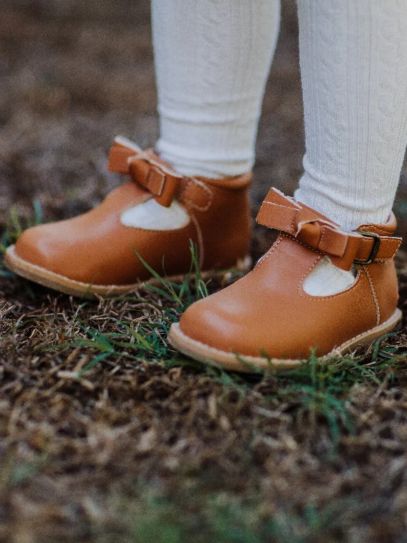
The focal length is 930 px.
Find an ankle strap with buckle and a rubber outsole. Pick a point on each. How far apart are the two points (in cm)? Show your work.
Ankle strap with buckle: pixel (325, 233), depth ~ 49.6 cm
Rubber outsole: pixel (267, 363), depth ~ 48.6 cm
Difference across the image ~ 7.5 cm
Depth difference = 49.6 - 48.6 = 1.0 cm
Distance = sqrt(difference across the image**2 + depth difference**2) = sqrt(7.5**2 + 1.0**2) = 7.6 cm
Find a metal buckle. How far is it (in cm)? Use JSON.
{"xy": [373, 248], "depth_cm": 50.6}
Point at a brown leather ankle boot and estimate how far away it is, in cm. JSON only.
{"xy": [147, 233], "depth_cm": 58.3}
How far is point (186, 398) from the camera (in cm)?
47.6
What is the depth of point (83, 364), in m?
0.50
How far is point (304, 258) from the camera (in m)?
0.51
